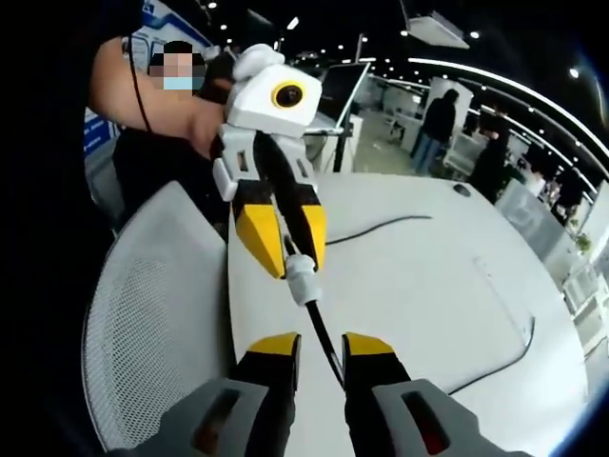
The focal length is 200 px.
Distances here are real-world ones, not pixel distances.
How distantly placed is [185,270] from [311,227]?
0.228 m

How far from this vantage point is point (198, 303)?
0.252 m

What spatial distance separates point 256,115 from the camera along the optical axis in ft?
0.438

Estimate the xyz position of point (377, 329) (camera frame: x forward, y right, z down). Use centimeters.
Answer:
(27.5, 9.9, 14.3)

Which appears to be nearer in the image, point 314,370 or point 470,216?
point 314,370

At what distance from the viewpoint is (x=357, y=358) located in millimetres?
76

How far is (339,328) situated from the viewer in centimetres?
27.2

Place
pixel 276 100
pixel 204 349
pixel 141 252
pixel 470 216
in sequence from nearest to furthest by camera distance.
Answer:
pixel 276 100 → pixel 141 252 → pixel 204 349 → pixel 470 216

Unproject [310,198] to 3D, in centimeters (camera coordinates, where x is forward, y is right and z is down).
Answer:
(14.8, -0.1, -2.8)

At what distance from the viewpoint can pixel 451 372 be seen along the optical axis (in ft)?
0.695

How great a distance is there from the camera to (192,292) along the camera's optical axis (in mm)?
251

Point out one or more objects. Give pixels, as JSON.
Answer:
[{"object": "cable", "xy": [324, 338]}]

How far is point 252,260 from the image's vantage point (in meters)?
0.347

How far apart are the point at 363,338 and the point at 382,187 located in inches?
23.72

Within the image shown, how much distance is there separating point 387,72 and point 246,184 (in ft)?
18.432

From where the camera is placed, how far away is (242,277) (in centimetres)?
31.7

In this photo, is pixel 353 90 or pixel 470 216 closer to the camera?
pixel 353 90

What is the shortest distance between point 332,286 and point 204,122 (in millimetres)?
300
